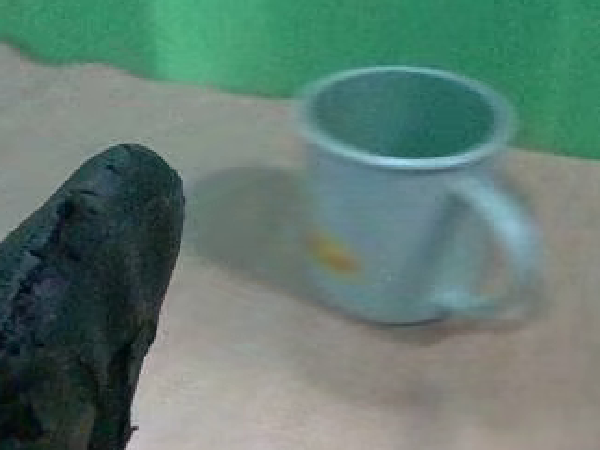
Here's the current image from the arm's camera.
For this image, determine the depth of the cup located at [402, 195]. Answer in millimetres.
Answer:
253
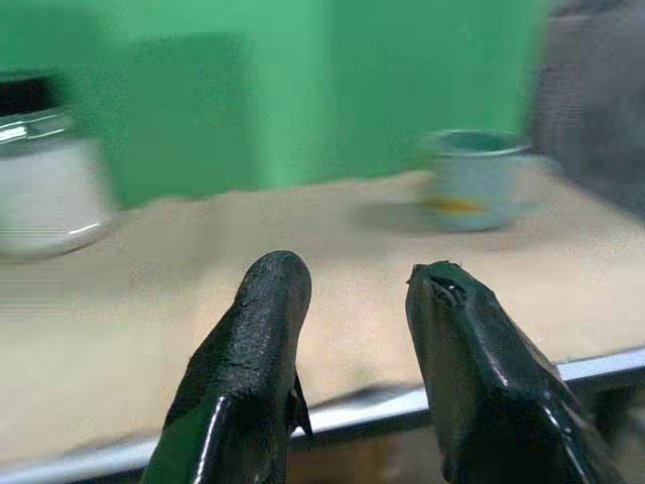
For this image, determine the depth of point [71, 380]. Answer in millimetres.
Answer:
260
